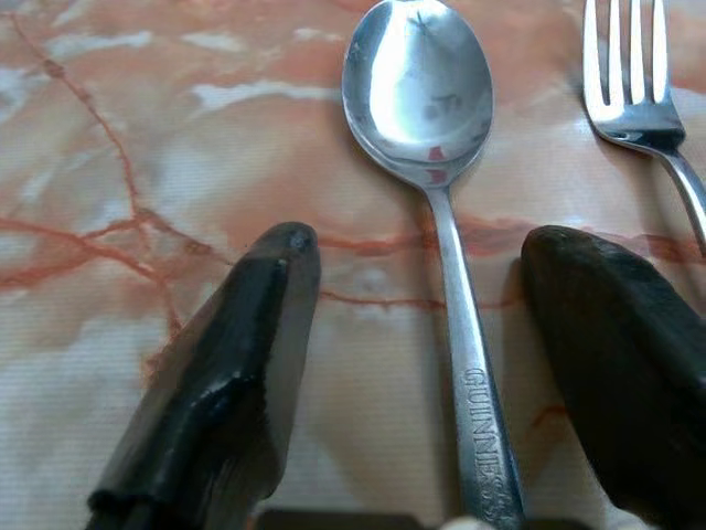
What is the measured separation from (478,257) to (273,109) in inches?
2.96

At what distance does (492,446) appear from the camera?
73 millimetres

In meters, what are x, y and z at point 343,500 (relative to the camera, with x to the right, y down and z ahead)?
(-0.001, 0.046, 0.082)

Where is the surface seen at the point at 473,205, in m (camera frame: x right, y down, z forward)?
(0.032, -0.013, 0.112)

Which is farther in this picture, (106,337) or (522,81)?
(522,81)

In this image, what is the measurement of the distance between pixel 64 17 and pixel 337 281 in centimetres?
15.1

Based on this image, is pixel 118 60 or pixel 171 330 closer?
pixel 171 330

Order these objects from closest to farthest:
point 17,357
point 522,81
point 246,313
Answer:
point 246,313, point 17,357, point 522,81

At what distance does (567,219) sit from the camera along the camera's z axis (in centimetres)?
11.0

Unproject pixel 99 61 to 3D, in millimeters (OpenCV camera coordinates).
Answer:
(-83, -65, 144)

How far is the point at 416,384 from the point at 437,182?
0.165 ft

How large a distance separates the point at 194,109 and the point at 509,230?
0.10 meters

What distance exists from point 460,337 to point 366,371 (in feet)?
0.07

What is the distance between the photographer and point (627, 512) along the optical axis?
0.07m

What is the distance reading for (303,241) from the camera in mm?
90

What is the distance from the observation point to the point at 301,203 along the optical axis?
0.12m

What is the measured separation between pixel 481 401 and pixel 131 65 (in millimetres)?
145

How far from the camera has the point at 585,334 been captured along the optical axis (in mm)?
73

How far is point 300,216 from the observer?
0.11 m

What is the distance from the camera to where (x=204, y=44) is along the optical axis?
0.484ft

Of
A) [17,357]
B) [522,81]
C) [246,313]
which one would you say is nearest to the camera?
[246,313]

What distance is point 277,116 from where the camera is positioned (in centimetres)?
13.1

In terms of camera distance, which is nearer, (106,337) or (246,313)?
(246,313)
